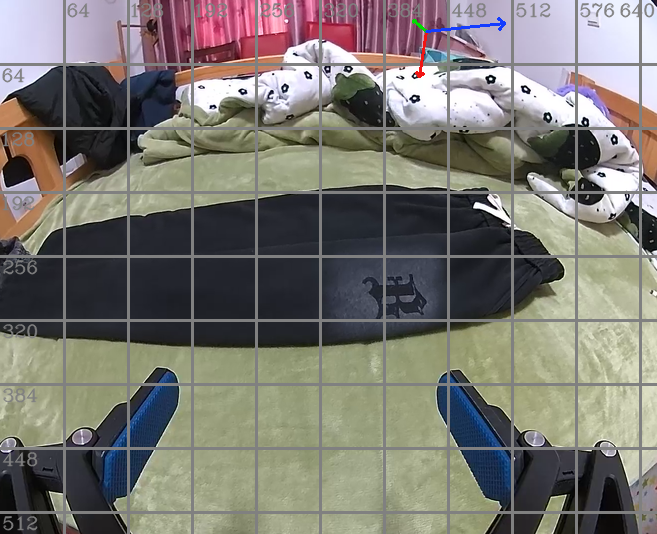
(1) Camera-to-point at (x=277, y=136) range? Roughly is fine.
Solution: about 79 centimetres
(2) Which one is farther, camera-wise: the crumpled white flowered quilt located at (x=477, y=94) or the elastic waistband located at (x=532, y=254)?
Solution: the crumpled white flowered quilt
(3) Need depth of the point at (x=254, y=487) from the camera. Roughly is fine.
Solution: about 20 centimetres
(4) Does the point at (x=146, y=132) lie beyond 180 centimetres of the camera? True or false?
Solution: false
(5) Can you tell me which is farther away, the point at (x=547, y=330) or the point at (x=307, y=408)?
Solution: the point at (x=547, y=330)
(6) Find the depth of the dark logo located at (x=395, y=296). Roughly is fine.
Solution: about 34 centimetres
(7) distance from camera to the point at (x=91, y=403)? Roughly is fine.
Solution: about 24 centimetres
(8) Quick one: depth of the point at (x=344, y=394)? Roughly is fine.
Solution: about 27 centimetres
